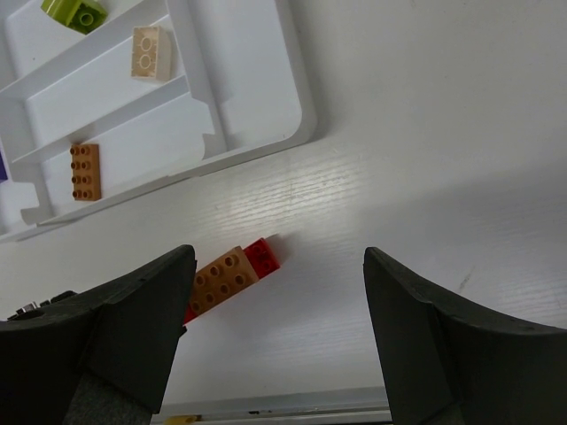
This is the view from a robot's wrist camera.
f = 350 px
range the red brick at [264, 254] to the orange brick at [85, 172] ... 0.238 metres
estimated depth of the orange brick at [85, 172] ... 0.386 metres
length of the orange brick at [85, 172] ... 0.063 metres
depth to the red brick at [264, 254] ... 0.302 metres
